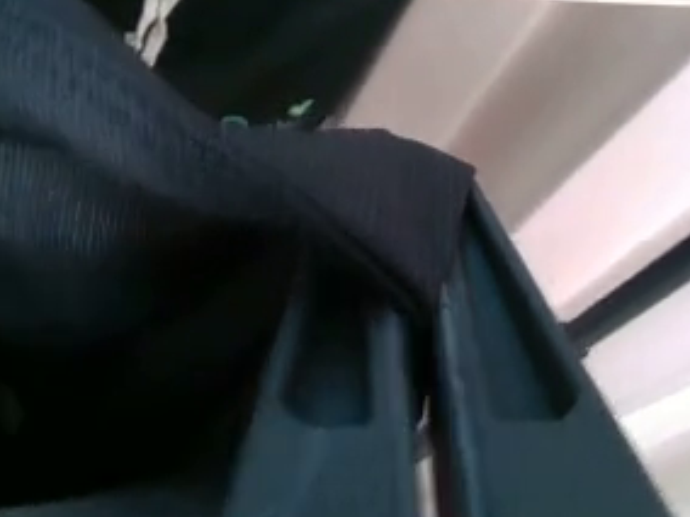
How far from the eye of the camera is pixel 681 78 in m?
0.589

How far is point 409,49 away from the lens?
28.80 inches

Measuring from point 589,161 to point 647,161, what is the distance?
0.051 meters

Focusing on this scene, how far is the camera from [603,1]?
567 millimetres

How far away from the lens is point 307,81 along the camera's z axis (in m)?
0.652

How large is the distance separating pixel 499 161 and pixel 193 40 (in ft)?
1.125

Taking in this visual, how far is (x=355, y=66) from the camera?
679 millimetres

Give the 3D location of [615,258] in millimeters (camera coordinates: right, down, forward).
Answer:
(259, 0, 748)

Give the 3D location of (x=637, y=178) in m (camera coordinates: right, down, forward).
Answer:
(0.255, -0.070, 0.678)

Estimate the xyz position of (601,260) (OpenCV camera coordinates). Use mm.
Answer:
(249, 2, 763)

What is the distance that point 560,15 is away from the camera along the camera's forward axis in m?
0.607

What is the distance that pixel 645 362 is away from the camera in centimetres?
82.7

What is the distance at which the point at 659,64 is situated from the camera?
58.8 cm

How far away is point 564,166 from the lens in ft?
2.313

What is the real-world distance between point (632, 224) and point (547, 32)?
20.3cm
